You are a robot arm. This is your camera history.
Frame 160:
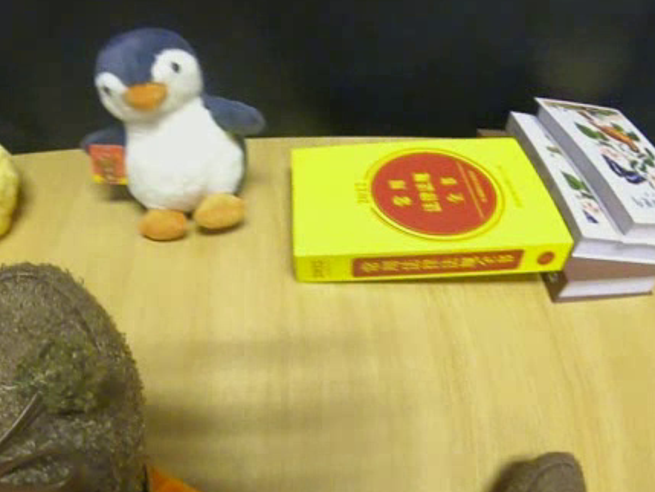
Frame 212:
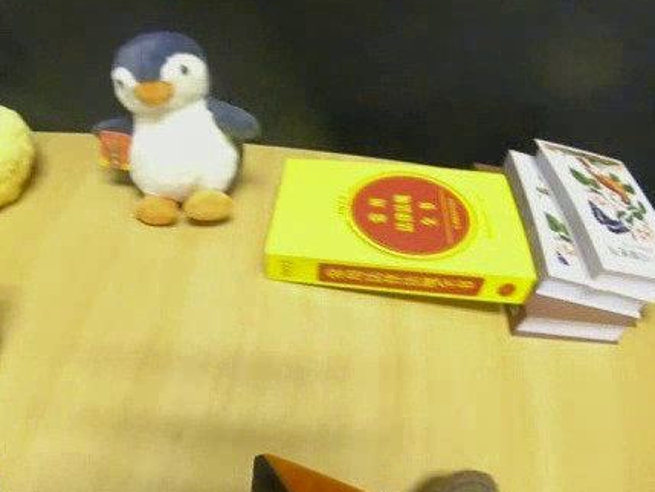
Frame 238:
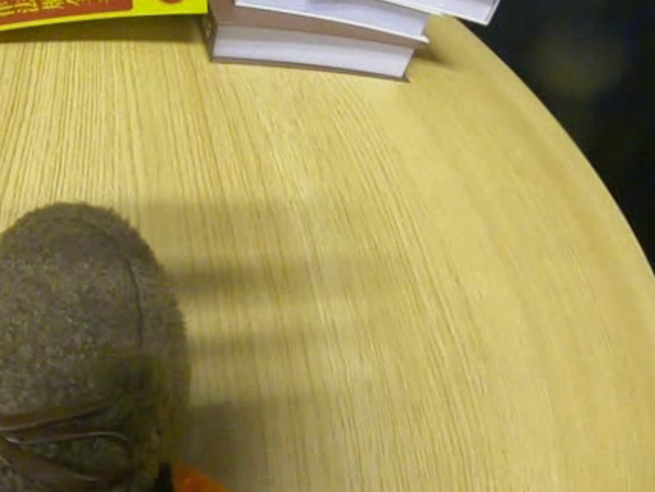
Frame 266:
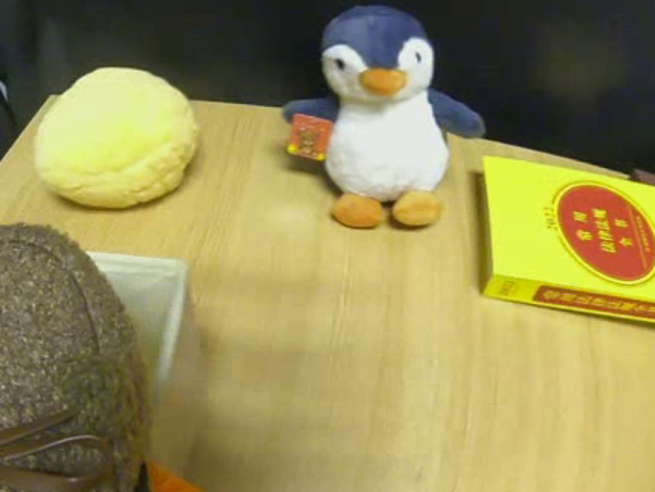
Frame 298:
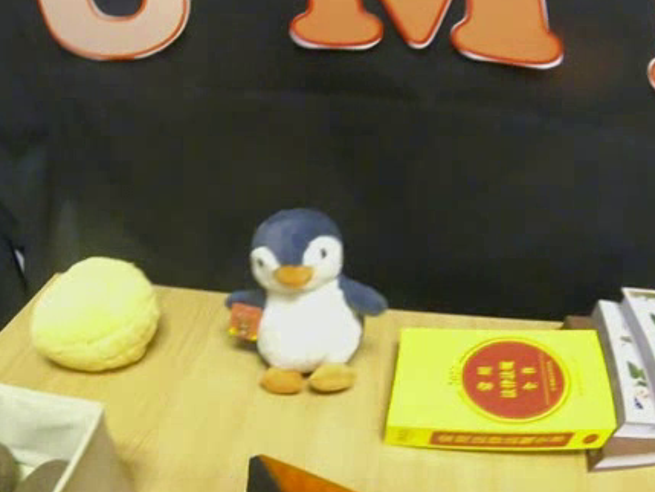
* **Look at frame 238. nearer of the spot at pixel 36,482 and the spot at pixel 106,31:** spot at pixel 36,482
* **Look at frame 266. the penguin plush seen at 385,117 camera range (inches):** 17
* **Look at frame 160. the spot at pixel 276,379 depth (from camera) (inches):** 15
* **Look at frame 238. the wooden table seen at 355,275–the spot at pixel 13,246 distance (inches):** 6
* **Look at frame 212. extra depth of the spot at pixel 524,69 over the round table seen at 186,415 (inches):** 10
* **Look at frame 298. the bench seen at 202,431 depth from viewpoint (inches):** 20
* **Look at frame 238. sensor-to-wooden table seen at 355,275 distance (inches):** 9
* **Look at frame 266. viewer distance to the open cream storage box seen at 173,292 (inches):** 10
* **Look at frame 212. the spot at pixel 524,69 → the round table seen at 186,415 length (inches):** 25
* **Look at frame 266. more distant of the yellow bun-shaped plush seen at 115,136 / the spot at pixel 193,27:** spot at pixel 193,27
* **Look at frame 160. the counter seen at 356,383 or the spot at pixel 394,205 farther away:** spot at pixel 394,205
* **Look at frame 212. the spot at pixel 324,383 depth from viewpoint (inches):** 16
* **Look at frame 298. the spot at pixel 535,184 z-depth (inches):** 27
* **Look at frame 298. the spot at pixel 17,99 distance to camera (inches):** 31
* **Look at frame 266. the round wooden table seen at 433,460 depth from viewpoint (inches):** 14
